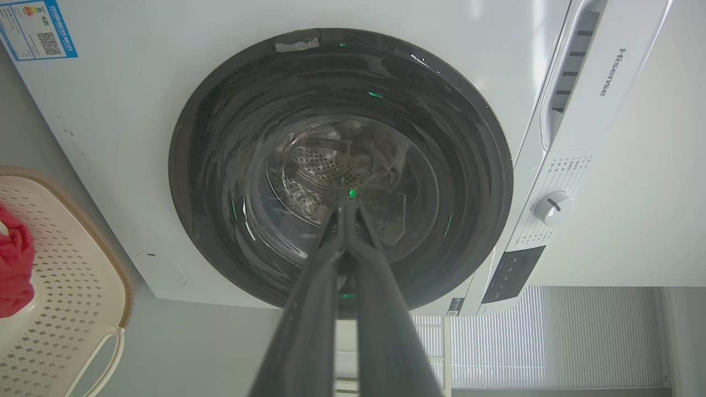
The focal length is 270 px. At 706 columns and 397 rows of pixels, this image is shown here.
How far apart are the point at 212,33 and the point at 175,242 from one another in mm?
392

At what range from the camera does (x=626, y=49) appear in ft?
1.023

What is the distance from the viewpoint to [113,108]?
38.4 cm

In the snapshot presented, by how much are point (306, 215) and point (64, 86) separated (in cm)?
42.0

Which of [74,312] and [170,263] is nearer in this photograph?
[74,312]

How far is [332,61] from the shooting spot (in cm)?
30.7

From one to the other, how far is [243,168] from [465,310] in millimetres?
550

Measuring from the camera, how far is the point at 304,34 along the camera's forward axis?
0.955 feet

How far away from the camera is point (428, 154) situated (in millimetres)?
372

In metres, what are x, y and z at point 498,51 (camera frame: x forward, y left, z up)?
(0.311, -0.169, 0.161)

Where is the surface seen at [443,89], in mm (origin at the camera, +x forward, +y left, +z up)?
(313, -105, 116)

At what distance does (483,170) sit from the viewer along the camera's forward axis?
1.202 feet

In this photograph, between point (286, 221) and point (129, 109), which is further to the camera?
point (286, 221)

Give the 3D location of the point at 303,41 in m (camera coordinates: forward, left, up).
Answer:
(0.290, 0.053, 0.160)

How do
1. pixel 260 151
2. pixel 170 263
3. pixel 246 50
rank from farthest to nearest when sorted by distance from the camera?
pixel 170 263
pixel 260 151
pixel 246 50

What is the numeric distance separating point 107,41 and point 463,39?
447mm

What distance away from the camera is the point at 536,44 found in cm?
30.9

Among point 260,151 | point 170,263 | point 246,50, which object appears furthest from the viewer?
point 170,263

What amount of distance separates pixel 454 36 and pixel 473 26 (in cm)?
2.2

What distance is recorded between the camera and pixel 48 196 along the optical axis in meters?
0.315

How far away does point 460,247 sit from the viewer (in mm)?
438

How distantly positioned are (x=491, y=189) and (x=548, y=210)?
0.459ft

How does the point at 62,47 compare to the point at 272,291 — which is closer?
the point at 62,47
